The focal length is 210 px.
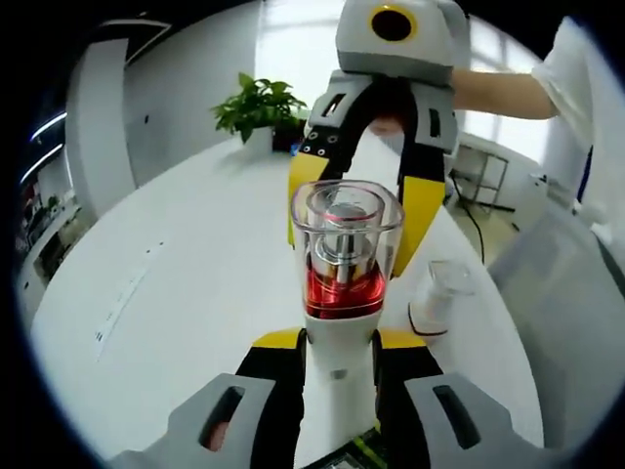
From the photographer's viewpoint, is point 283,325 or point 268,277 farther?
point 268,277

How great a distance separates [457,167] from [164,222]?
2507mm

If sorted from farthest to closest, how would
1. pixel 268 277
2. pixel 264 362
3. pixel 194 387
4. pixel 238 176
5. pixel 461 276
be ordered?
pixel 238 176 > pixel 268 277 > pixel 194 387 > pixel 461 276 > pixel 264 362

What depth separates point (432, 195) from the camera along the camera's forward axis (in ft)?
0.28

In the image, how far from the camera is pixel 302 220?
0.248 ft

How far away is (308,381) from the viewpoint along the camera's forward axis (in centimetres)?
15.7

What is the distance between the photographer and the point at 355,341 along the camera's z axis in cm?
9.9

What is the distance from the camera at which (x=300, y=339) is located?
0.10 meters

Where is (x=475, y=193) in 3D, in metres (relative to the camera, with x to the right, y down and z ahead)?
(1.802, -0.596, 2.119)

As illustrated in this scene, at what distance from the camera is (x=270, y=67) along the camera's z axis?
4.961ft

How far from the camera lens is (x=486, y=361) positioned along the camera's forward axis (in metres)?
0.16

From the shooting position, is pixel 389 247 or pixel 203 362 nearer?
pixel 389 247

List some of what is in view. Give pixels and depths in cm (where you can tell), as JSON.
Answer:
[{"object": "clear jar", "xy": [439, 293]}, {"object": "white pump bottle", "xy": [344, 293], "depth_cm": 8.1}, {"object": "white table", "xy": [196, 293], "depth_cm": 22.7}]

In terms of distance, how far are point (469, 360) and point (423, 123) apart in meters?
0.23

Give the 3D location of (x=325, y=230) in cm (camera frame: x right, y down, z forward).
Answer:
(-0.2, -0.4, 7.2)

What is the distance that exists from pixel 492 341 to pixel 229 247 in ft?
1.32

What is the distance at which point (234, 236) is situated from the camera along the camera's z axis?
33.2 centimetres

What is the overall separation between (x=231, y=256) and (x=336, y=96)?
10.51 inches
